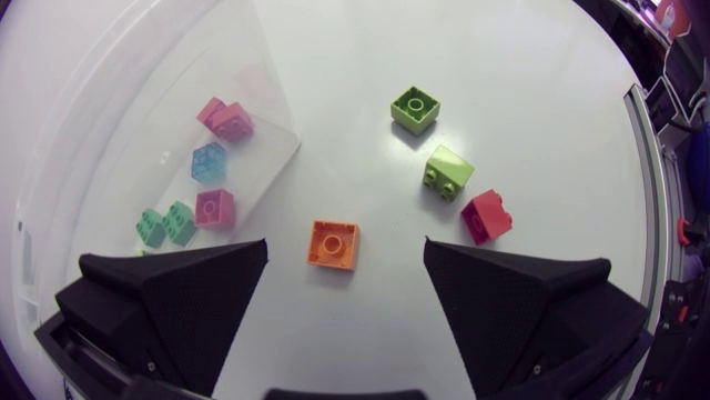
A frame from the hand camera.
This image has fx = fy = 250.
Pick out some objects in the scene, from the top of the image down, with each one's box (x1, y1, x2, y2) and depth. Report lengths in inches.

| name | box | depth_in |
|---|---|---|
| green toy block | [390, 87, 440, 136] | 7.9 |
| pink toy block | [196, 97, 226, 131] | 4.9 |
| pink toy block | [212, 102, 253, 141] | 5.8 |
| translucent blue toy block | [191, 142, 226, 183] | 5.7 |
| green toy block | [423, 146, 475, 201] | 6.4 |
| pink toy block | [194, 189, 235, 229] | 6.7 |
| red toy block | [462, 190, 511, 246] | 5.8 |
| green toy block | [162, 201, 196, 246] | 5.5 |
| green toy block | [135, 209, 165, 248] | 4.7 |
| orange toy block | [306, 220, 358, 270] | 6.9 |

